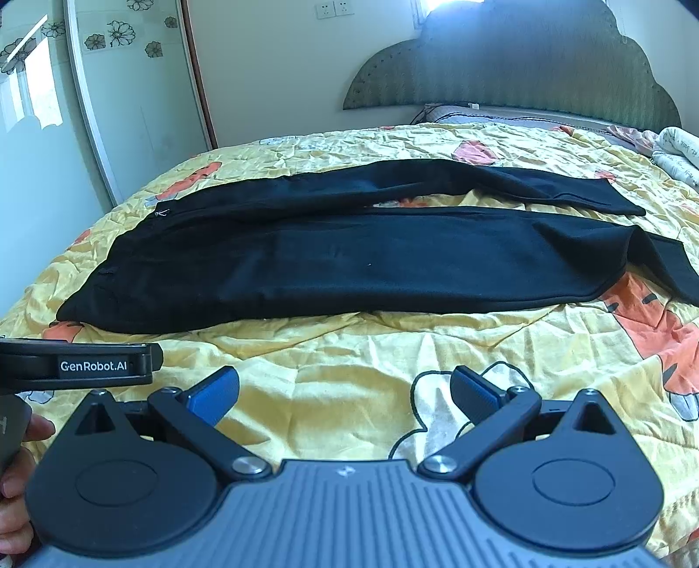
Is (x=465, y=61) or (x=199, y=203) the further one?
(x=465, y=61)

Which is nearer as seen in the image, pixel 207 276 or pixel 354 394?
pixel 354 394

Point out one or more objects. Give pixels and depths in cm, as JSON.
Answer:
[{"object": "pants", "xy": [350, 267], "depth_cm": 25.7}, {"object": "green scalloped upholstered headboard", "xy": [516, 66], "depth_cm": 112.3}]

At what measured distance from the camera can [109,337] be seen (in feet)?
0.777

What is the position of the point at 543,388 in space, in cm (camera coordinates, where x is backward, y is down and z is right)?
(-14.6, 5.1, 10.5)

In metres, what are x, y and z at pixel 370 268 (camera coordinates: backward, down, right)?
(-0.250, -0.019, 0.019)

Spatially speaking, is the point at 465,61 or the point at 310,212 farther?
the point at 465,61

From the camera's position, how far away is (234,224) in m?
0.341

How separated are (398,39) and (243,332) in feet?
5.098

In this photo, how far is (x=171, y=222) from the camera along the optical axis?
367mm

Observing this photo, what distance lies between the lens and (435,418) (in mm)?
143

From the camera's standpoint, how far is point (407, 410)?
149 millimetres

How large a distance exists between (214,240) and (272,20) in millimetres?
1488

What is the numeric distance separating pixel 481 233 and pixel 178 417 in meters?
0.284

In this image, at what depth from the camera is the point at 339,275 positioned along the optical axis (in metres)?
0.245

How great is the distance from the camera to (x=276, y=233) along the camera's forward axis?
31.9 centimetres

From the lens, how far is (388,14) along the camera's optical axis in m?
1.077

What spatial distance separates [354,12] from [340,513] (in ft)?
5.522
